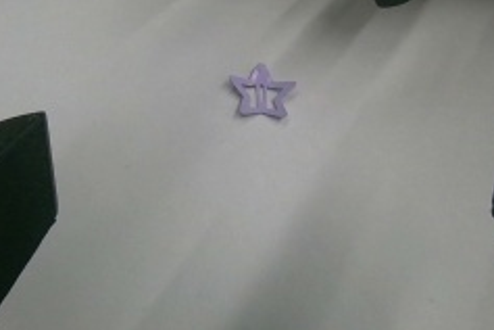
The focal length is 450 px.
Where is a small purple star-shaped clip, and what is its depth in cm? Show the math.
Pixel: (257, 86)
Edges: (233, 86), (289, 93)
Size in the image = √((289 - 233)² + (93 - 86)²) = 56 px
Actual size ≈ 2.4 cm
Distance = focal length × actual size / size in the image = 450 × 2.4 / 56 = 19.3 cm
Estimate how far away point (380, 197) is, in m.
0.17
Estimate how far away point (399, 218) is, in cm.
16.6
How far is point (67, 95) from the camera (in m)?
0.18
